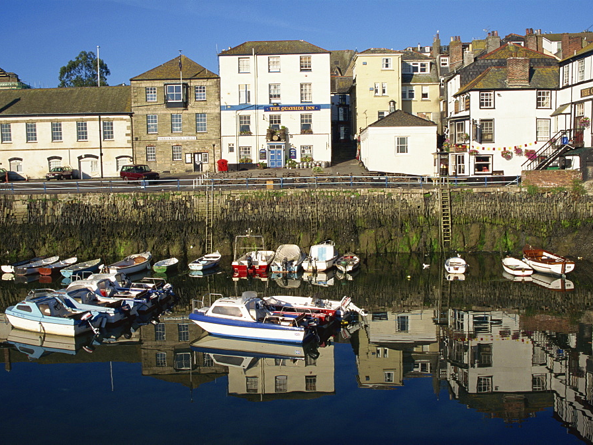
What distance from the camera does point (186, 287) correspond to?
2856cm

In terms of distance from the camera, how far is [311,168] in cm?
4963

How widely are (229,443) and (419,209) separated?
24155mm

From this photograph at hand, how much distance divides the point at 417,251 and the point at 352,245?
396 cm

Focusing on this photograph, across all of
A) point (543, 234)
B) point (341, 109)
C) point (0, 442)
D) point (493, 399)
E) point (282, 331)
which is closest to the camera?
point (0, 442)

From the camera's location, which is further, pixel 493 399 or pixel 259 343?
pixel 259 343

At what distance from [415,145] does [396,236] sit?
11.6 metres

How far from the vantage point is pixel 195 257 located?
34.7m

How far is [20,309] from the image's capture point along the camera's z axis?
73.3 ft

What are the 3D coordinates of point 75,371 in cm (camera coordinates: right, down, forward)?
(-718, 482, 1879)

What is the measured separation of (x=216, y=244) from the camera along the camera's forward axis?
35.2 metres

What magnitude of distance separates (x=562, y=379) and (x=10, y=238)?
3101cm

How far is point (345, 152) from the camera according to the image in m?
59.5

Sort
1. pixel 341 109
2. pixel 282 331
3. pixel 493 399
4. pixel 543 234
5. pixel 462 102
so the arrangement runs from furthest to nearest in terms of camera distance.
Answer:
pixel 341 109, pixel 462 102, pixel 543 234, pixel 282 331, pixel 493 399

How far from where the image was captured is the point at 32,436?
47.0 ft

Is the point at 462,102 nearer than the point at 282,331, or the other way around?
the point at 282,331

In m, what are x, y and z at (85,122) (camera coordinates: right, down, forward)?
(-18.65, -8.78, 51.10)

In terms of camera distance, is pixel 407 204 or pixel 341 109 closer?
pixel 407 204

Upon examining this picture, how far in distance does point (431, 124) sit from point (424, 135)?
1.07m

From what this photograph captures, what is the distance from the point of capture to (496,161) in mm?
42767

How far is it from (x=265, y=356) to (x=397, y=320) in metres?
6.49

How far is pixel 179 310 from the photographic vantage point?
24791 millimetres

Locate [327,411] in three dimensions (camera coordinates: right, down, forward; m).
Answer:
(0.83, 5.07, 15.57)
